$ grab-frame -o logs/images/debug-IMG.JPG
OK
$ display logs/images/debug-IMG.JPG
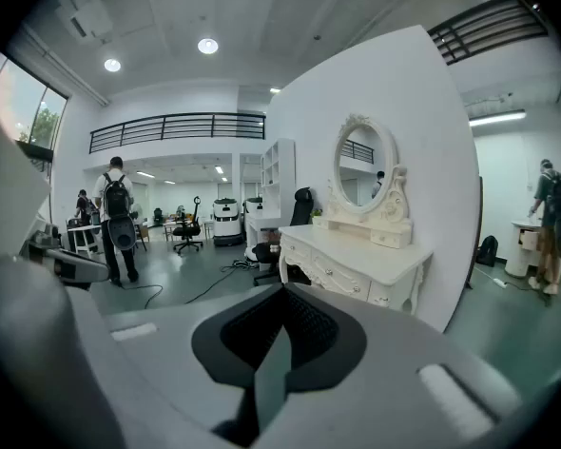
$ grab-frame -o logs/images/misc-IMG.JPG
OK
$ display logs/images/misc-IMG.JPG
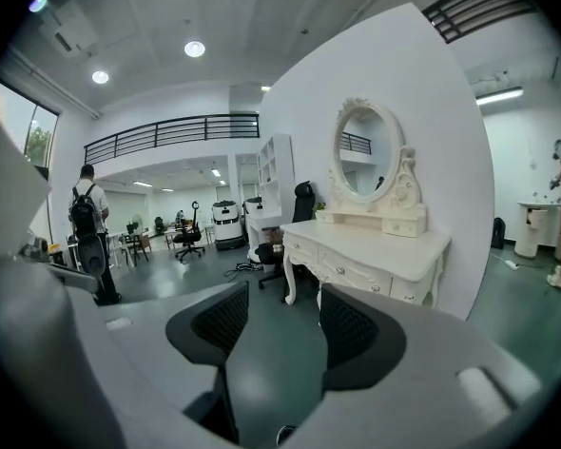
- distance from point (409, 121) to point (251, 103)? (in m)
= 4.90
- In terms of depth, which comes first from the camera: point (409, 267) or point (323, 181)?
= point (409, 267)
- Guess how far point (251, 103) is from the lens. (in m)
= 3.65
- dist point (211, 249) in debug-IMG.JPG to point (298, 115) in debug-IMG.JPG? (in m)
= 2.93
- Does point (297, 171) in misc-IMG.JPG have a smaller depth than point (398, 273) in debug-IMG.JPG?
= no
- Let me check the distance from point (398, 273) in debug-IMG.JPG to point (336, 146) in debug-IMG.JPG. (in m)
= 0.99
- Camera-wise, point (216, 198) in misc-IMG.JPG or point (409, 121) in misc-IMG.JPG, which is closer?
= point (409, 121) in misc-IMG.JPG
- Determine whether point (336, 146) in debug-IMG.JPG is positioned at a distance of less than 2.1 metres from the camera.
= yes
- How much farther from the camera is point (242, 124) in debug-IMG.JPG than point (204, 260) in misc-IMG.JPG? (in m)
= 1.13
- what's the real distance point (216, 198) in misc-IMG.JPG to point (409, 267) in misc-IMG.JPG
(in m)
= 5.44
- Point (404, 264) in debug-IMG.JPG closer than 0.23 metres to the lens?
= no
